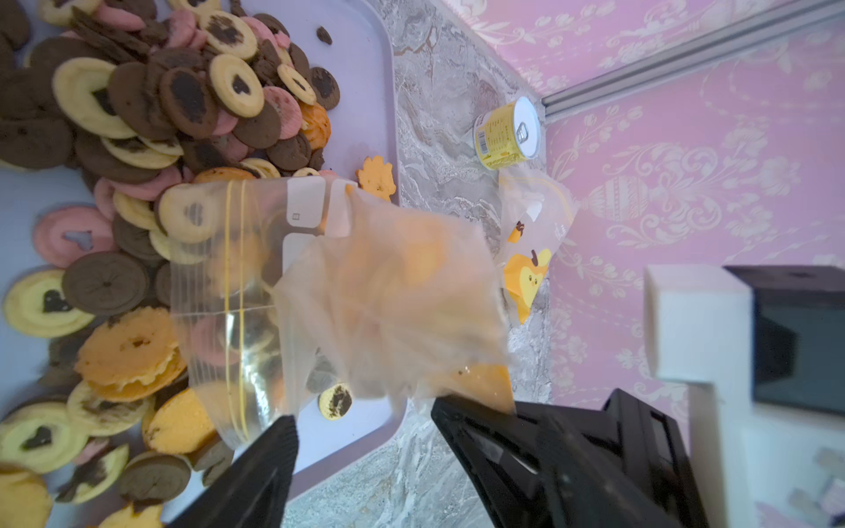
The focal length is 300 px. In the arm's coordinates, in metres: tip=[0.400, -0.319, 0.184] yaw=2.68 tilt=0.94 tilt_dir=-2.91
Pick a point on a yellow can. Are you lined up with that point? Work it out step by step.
Yellow can: pixel (506, 127)
Spot straight below the gripper: (252, 350)
Error right in the image ≈ 0.269 m
Error up in the image ≈ 0.228 m
Image right, in the arm's axes = (cos(yaw), sin(yaw)) = (cos(2.68), sin(2.68)) = (-0.895, 0.445)
Image up, in the arm's axes = (-sin(yaw), cos(yaw)) = (-0.445, -0.895)
Move = error right × image right + error up × image up = 0.269 × (-0.895, 0.445) + 0.228 × (-0.445, -0.895) = (-0.342, -0.084) m
Goal = tip + move = (0.400, -0.319) + (-0.342, -0.084) = (0.058, -0.403) m
Distance to move = √((-0.342)² + (-0.084)²) = 0.352 m
Lined up (within 0.02 m)? 0.352 ≥ 0.02, so no
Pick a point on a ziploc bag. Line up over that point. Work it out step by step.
Ziploc bag: pixel (538, 204)
Spot straight below the gripper: (252, 350)
Error right in the image ≈ 0.342 m
Error up in the image ≈ 0.146 m
Image right, in the arm's axes = (cos(yaw), sin(yaw)) = (cos(2.68), sin(2.68)) = (-0.895, 0.445)
Image up, in the arm's axes = (-sin(yaw), cos(yaw)) = (-0.445, -0.895)
Move = error right × image right + error up × image up = 0.342 × (-0.895, 0.445) + 0.146 × (-0.445, -0.895) = (-0.371, 0.022) m
Goal = tip + move = (0.400, -0.319) + (-0.371, 0.022) = (0.029, -0.297) m
Distance to move = √((-0.371)² + 0.022²) = 0.372 m
Lined up before moving (within 0.02 m)? 0.372 ≥ 0.02, so no
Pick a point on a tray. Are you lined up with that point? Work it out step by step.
Tray: pixel (356, 59)
Spot straight below the gripper: (252, 350)
Error right in the image ≈ 0.078 m
Error up in the image ≈ 0.236 m
Image right, in the arm's axes = (cos(yaw), sin(yaw)) = (cos(2.68), sin(2.68)) = (-0.895, 0.445)
Image up, in the arm's axes = (-sin(yaw), cos(yaw)) = (-0.445, -0.895)
Move = error right × image right + error up × image up = 0.078 × (-0.895, 0.445) + 0.236 × (-0.445, -0.895) = (-0.175, -0.177) m
Goal = tip + move = (0.400, -0.319) + (-0.175, -0.177) = (0.225, -0.496) m
Distance to move = √((-0.175)² + (-0.177)²) = 0.249 m
Lined up (within 0.02 m)? 0.249 ≥ 0.02, so no
